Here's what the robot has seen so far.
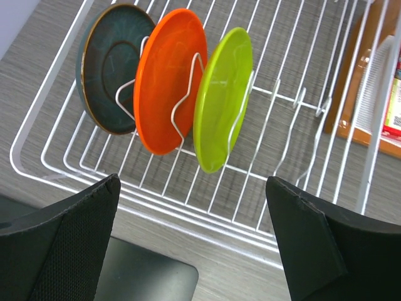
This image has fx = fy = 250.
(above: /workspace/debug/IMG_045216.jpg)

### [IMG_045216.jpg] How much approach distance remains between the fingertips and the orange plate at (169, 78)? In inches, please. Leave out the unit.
5.2

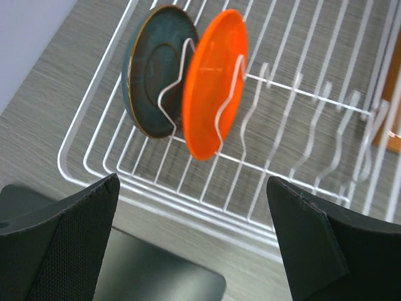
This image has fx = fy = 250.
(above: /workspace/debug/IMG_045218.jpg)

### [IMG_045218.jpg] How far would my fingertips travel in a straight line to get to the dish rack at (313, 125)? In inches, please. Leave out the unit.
9.3

